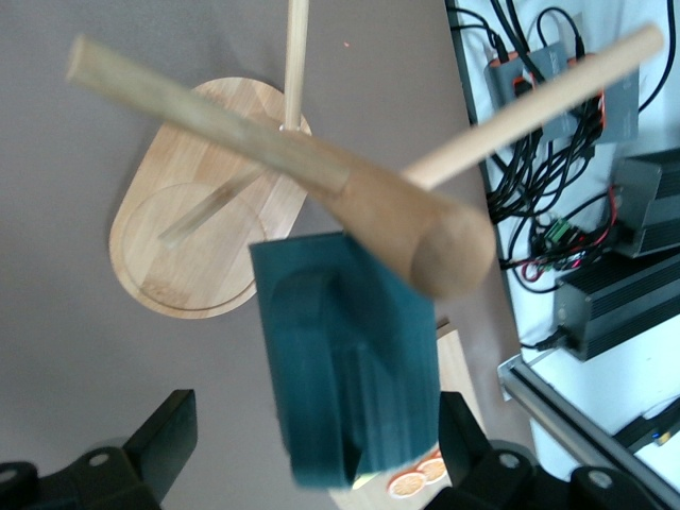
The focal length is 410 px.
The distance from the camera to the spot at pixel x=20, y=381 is 35.8 cm.
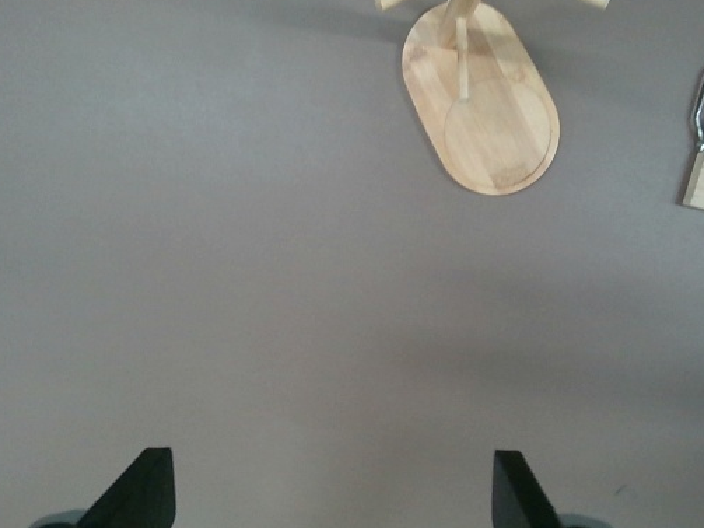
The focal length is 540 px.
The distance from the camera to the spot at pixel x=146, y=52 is 61.5 cm.
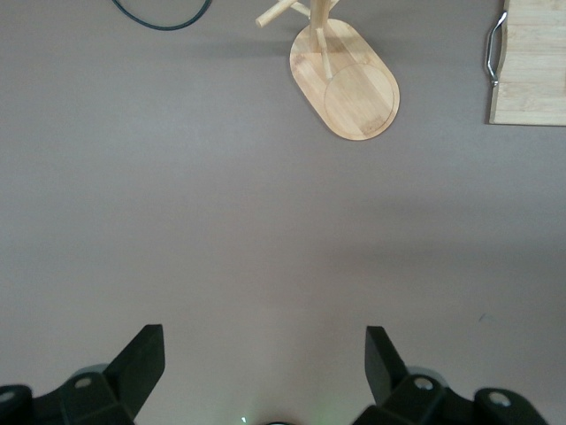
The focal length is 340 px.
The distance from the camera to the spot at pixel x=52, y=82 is 61.7 cm.
